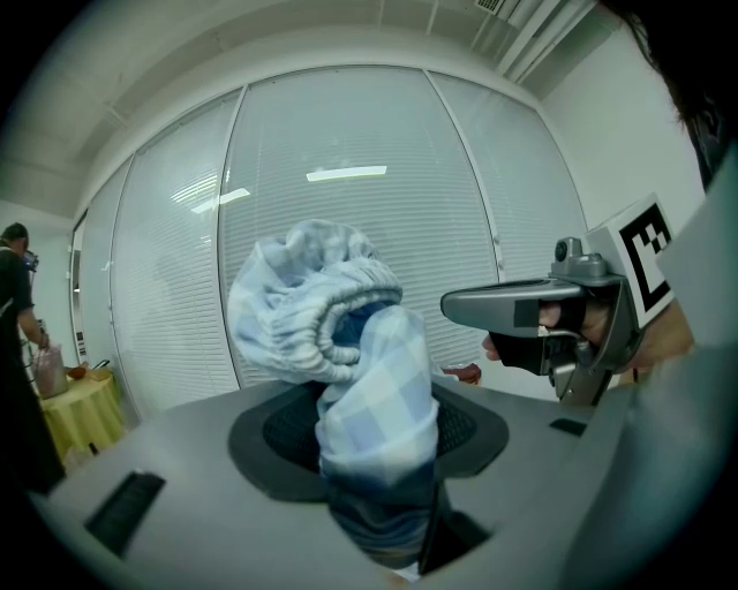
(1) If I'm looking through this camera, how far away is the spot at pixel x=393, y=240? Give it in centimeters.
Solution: roughly 57.5 cm
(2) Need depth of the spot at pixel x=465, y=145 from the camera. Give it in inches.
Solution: roughly 23.2 in
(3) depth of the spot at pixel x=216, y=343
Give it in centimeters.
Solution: roughly 52.2 cm
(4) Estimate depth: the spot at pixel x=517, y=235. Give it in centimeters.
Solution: roughly 62.3 cm
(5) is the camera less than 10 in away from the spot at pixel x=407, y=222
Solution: no
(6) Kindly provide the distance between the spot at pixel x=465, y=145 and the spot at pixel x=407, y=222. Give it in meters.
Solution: roughly 0.522 m
